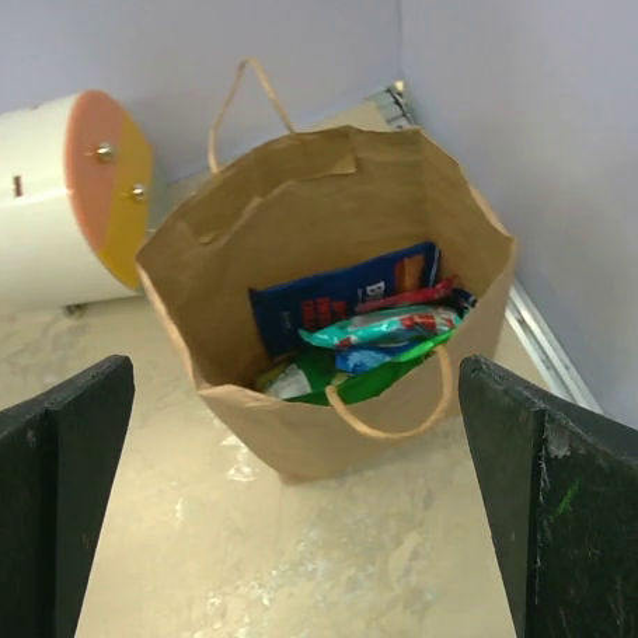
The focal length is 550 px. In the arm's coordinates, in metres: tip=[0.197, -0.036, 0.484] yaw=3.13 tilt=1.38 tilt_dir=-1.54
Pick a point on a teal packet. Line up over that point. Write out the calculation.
Teal packet: pixel (382, 330)
Where the gripper would land: (401, 534)
Error right in the image ≈ 0.005 m (as if seen from straight overhead; perspective puts the point's pixel left of the landing spot)
Error up in the image ≈ 0.162 m
Image right, in the arm's axes = (cos(yaw), sin(yaw)) = (cos(3.13), sin(3.13)) = (-1.000, 0.012)
Image up, in the arm's axes = (-sin(yaw), cos(yaw)) = (-0.012, -1.000)
Move = error right * image right + error up * image up = 0.005 * (-1.000, 0.012) + 0.162 * (-0.012, -1.000) = (-0.007, -0.162) m
New position = tip + move = (0.197, -0.036) + (-0.007, -0.162) = (0.190, -0.198) m
Distance to move = sqrt((-0.007)^2 + (-0.162)^2) = 0.162 m
Already lined up (within 0.02 m)? 0.162 >= 0.02, so no
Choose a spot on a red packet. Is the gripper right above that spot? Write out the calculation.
Red packet: pixel (410, 297)
Where the gripper would land: (401, 534)
Error right in the image ≈ 0.034 m
Error up in the image ≈ 0.205 m
Image right, in the arm's axes = (cos(yaw), sin(yaw)) = (cos(3.13), sin(3.13)) = (-1.000, 0.012)
Image up, in the arm's axes = (-sin(yaw), cos(yaw)) = (-0.012, -1.000)
Move = error right * image right + error up * image up = 0.034 * (-1.000, 0.012) + 0.205 * (-0.012, -1.000) = (-0.036, -0.205) m
New position = tip + move = (0.197, -0.036) + (-0.036, -0.205) = (0.161, -0.241) m
Distance to move = sqrt((-0.036)^2 + (-0.205)^2) = 0.208 m
Lined up (within 0.02 m)? 0.208 >= 0.02, so no
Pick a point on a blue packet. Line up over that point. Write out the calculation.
Blue packet: pixel (333, 302)
Where the gripper would land: (401, 534)
Error right in the image ≈ -0.045 m
Error up in the image ≈ 0.215 m
Image right, in the arm's axes = (cos(yaw), sin(yaw)) = (cos(3.13), sin(3.13)) = (-1.000, 0.012)
Image up, in the arm's axes = (-sin(yaw), cos(yaw)) = (-0.012, -1.000)
Move = error right * image right + error up * image up = -0.045 * (-1.000, 0.012) + 0.215 * (-0.012, -1.000) = (0.042, -0.216) m
New position = tip + move = (0.197, -0.036) + (0.042, -0.216) = (0.239, -0.252) m
Distance to move = sqrt(0.042^2 + (-0.216)^2) = 0.220 m
Already lined up (within 0.02 m)? 0.220 >= 0.02, so no
